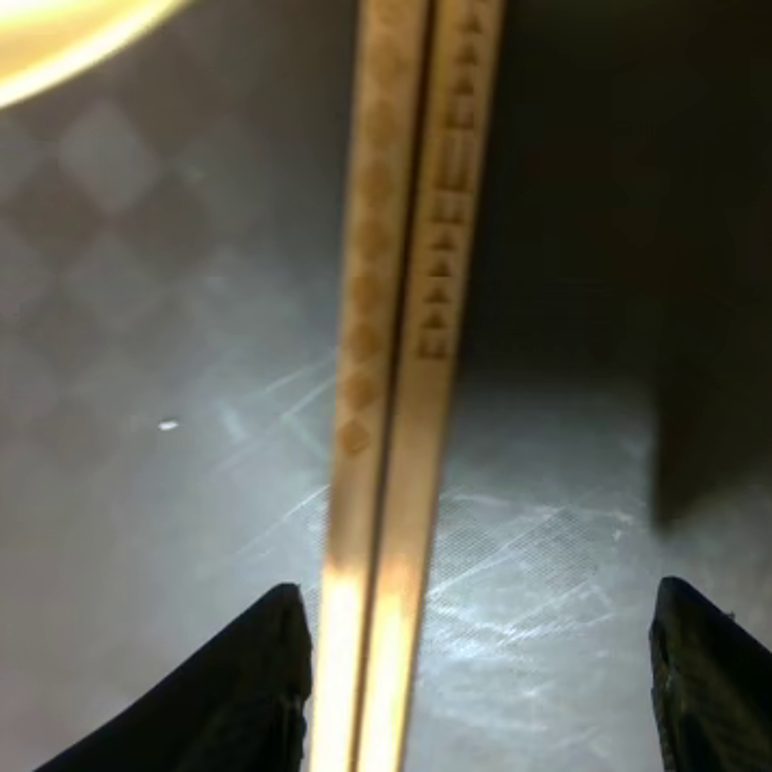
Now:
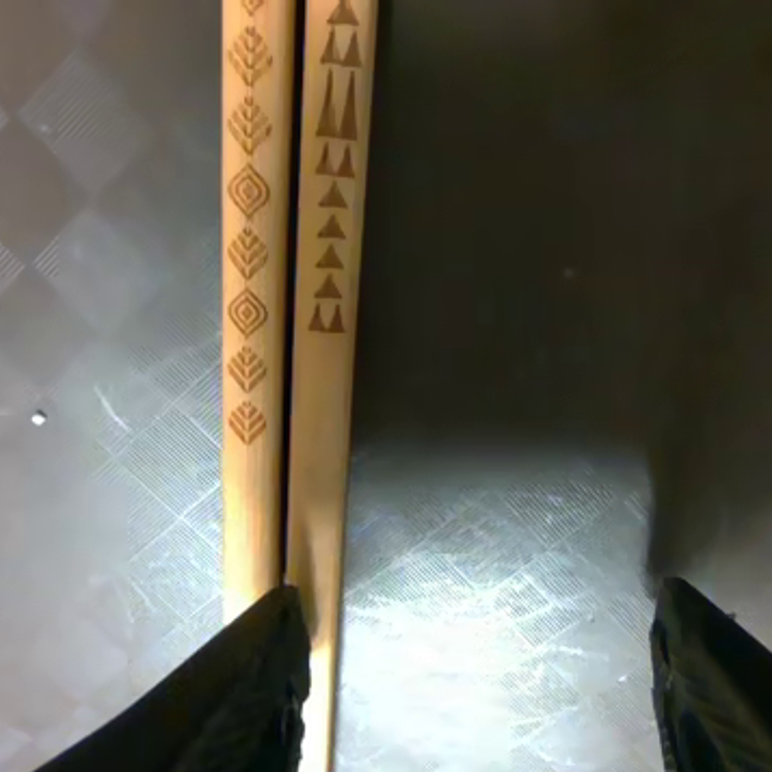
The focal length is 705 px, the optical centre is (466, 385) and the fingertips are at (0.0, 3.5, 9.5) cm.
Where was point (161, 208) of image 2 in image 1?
[289, 245]
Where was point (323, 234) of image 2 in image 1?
[433, 274]
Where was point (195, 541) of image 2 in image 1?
[297, 537]
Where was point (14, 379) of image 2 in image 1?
[150, 389]
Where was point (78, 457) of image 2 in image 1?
[202, 459]
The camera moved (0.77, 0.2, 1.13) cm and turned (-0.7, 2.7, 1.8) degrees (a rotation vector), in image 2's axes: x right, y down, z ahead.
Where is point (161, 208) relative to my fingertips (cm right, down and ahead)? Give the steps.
Same point in image 1: (289, 245)
Lens distortion: small
Without the rotation = (289, 245) rotated by (0.7, -2.7, -1.8) degrees = (248, 240)
Shift in x = 248 − 161 = 87 px
Pixels from centre = 248 − 466 = -218 px
Depth = (focal length × move right − pixels from centre × move ahead) ÷ shift = (705 × 0.77 − (-218) × 1.13) ÷ 87 = (542.85 − (-246.34)) ÷ 87 = 789.19 ÷ 87 = 9.1 cm
Right of the camera = (x − centre x) × depth ÷ focal length = (161 − 466) × 9.1 ÷ 705 = -3.9 cm
Down from the camera = (y − centre y) × depth ÷ focal length = (208 − 385) × 9.1 ÷ 705 = -2.3 cm
Offset = (right, down, depth) − fingertips = (-3.9, -2.3, 9.1) − (0.0, 3.5, 9.5) = (-3.9, -5.8, -0.4) cm
If I closed now, would that point be between the fingertips? no
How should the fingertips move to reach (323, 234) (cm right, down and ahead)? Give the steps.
Same point in image 1: (433, 274)
Lens distortion: small
Without the rotation = (433, 274) rotated by (0.7, -2.7, -1.8) degrees = (396, 266)
Shift in x = 396 − 323 = 73 px
Pixels from centre = 396 − 466 = -70 px
Depth = (focal length × move right − pixels from centre × move ahead) ÷ shift = (705 × 0.77 − (-70) × 1.13) ÷ 73 = (542.85 − (-79.1)) ÷ 73 = 621.95 ÷ 73 = 8.5 cm
Right of the camera = (x − centre x) × depth ÷ focal length = (323 − 466) × 8.5 ÷ 705 = -1.7 cm
Down from the camera = (y − centre y) × depth ÷ focal length = (234 − 385) × 8.5 ÷ 705 = -1.8 cm
Offset = (right, down, depth) − fingertips = (-1.7, -1.8, 8.5) − (0.0, 3.5, 9.5) = (-1.7, -5.3, -1.0) cm
If I closed now, would that point be between the fingertips? no
